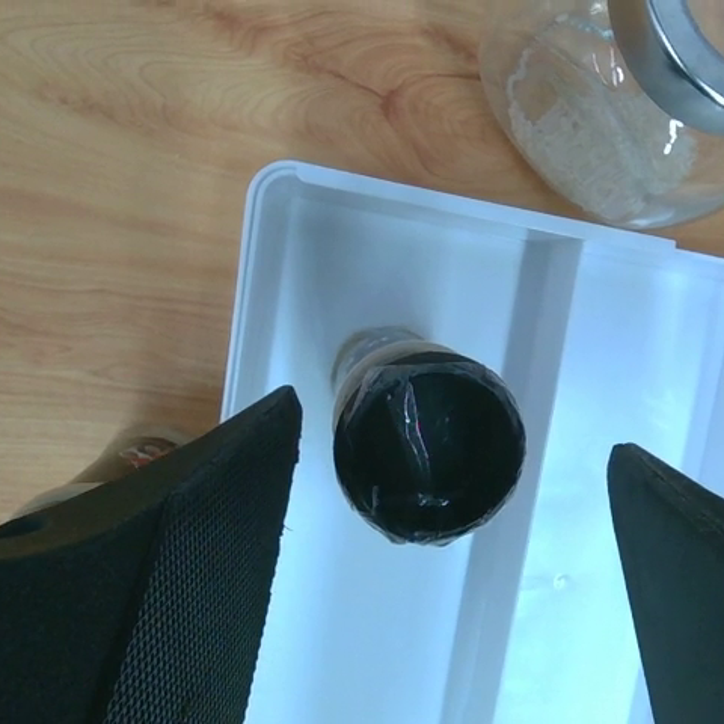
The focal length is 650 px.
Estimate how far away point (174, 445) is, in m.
0.22
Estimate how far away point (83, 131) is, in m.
0.21
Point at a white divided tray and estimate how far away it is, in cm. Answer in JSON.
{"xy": [469, 632], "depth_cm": 25.6}
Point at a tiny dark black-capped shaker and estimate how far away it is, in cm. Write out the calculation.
Pixel: (429, 429)
Edge pixels: (335, 435), (524, 435)
Size in the image = 524 - 335 = 189 px
Real size: about 3.9 cm
Depth = focal length * real size / size in the image = 650 * 3.9 / 189 = 13.4 cm
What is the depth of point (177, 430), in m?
0.23
